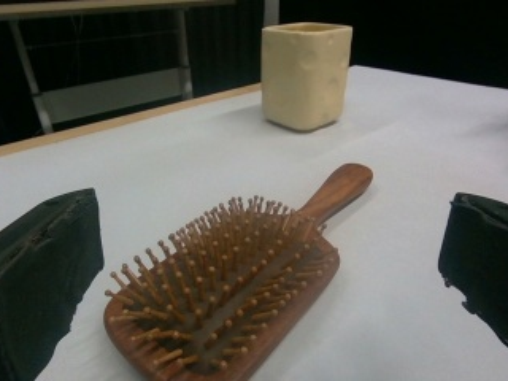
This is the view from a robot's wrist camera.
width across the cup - 10 centimetres
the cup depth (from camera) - 37 centimetres
